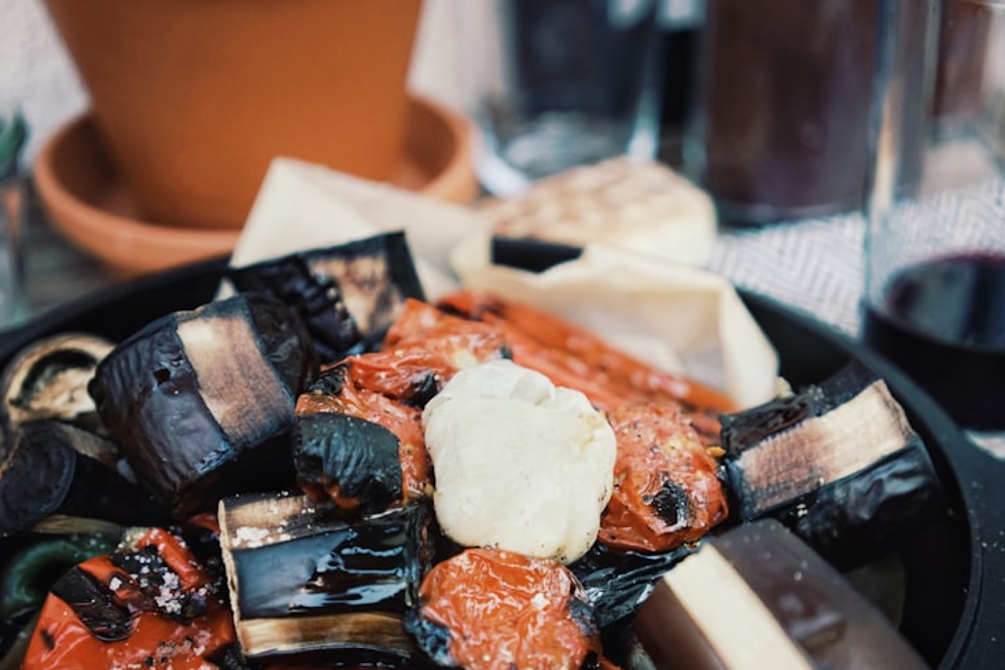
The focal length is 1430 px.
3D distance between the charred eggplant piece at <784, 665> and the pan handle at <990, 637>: 2.2 inches
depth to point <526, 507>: 13.9 inches
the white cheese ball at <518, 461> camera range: 14.0 inches
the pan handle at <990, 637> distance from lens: 13.3 inches
